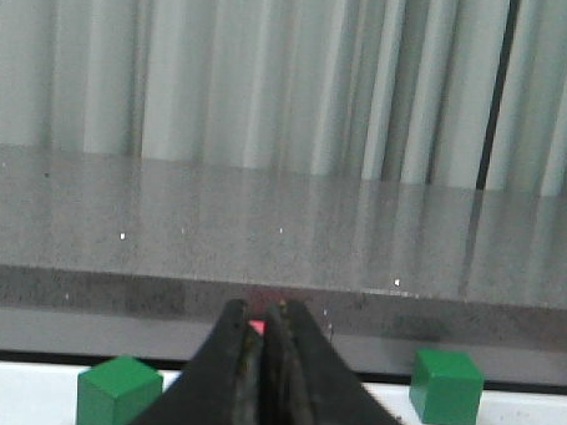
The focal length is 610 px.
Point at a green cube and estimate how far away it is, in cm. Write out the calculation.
Pixel: (446, 388)
Edge pixels: (443, 424), (449, 351)
Apparent size = √((449 - 443)² + (424 - 351)²) = 73 px
Physical size ≈ 6.5 cm
Distance = focal length × physical size / apparent size = 610 × 6.5 / 73 = 54.3 cm
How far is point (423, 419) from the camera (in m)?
0.55
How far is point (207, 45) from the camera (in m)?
1.16
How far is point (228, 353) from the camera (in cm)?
9.7
